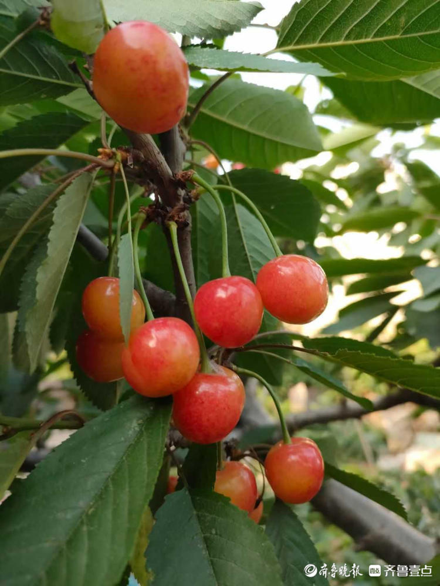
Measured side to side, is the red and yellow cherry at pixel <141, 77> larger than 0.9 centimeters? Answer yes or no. yes
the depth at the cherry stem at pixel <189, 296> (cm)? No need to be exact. 21 centimeters
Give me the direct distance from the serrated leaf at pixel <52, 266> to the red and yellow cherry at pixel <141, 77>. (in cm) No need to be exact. 5 centimeters
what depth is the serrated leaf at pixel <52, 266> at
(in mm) 198 millimeters
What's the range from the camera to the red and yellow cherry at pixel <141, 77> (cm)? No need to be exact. 17 centimeters
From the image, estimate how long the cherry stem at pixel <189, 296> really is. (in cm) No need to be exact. 4 centimeters
